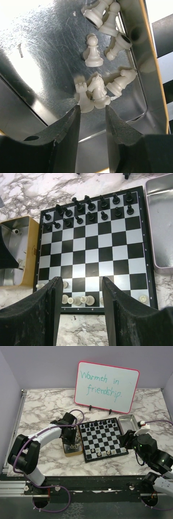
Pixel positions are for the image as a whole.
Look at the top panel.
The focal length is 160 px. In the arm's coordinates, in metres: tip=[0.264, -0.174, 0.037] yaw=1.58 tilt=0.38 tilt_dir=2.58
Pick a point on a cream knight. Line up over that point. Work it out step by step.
Cream knight: at (98, 94)
Going straight down, the gripper lands at: (90, 101)
Gap right in the image ≈ 0.007 m
Gap up in the image ≈ 0.010 m
Image right, in the arm's axes = (cos(yaw), sin(yaw)) = (cos(1.58), sin(1.58)) = (-0.009, 1.000)
Image up, in the arm's axes = (-sin(yaw), cos(yaw)) = (-1.000, -0.009)
Move = gap right × image right + gap up × image up = 0.007 × (-0.009, 1.000) + 0.010 × (-1.000, -0.009) = (-0.010, 0.007) m
Goal = tip + move = (0.264, -0.174) + (-0.010, 0.007) = (0.254, -0.167) m
Distance to move = √((-0.010)² + 0.007²) = 0.012 m
Already lined up (within 0.02 m)? 0.012 < 0.02, so yes
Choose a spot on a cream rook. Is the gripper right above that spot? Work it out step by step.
Cream rook: at (82, 94)
Going straight down, the gripper lands at: (90, 101)
Gap right in the image ≈ -0.008 m
Gap up in the image ≈ 0.008 m
Image right, in the arm's axes = (cos(yaw), sin(yaw)) = (cos(1.58), sin(1.58)) = (-0.009, 1.000)
Image up, in the arm's axes = (-sin(yaw), cos(yaw)) = (-1.000, -0.009)
Move = gap right × image right + gap up × image up = -0.008 × (-0.009, 1.000) + 0.008 × (-1.000, -0.009) = (-0.008, -0.008) m
Goal = tip + move = (0.264, -0.174) + (-0.008, -0.008) = (0.256, -0.182) m
Distance to move = √((-0.008)² + (-0.008)²) = 0.011 m
Lined up (within 0.02 m)? 0.011 < 0.02, so yes
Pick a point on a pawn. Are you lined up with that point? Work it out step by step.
Pawn: at (93, 54)
Going straight down, the gripper lands at: (90, 101)
Gap right in the image ≈ 0.003 m
Gap up in the image ≈ 0.049 m
Image right, in the arm's axes = (cos(yaw), sin(yaw)) = (cos(1.58), sin(1.58)) = (-0.009, 1.000)
Image up, in the arm's axes = (-sin(yaw), cos(yaw)) = (-1.000, -0.009)
Move = gap right × image right + gap up × image up = 0.003 × (-0.009, 1.000) + 0.049 × (-1.000, -0.009) = (-0.049, 0.003) m
Goal = tip + move = (0.264, -0.174) + (-0.049, 0.003) = (0.215, -0.171) m
Distance to move = √((-0.049)² + 0.003²) = 0.049 m
Lined up (within 0.02 m)? 0.049 ≥ 0.02, so no
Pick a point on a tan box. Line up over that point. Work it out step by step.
Tan box: at (36, 50)
Going straight down, the gripper lands at: (90, 101)
Gap right in the image ≈ -0.043 m
Gap up in the image ≈ 0.053 m
Image right, in the arm's axes = (cos(yaw), sin(yaw)) = (cos(1.58), sin(1.58)) = (-0.009, 1.000)
Image up, in the arm's axes = (-sin(yaw), cos(yaw)) = (-1.000, -0.009)
Move = gap right × image right + gap up × image up = -0.043 × (-0.009, 1.000) + 0.053 × (-1.000, -0.009) = (-0.053, -0.043) m
Goal = tip + move = (0.264, -0.174) + (-0.053, -0.043) = (0.211, -0.217) m
Distance to move = √((-0.053)² + (-0.043)²) = 0.068 m
Already lined up (within 0.02 m)? 0.068 ≥ 0.02, so no
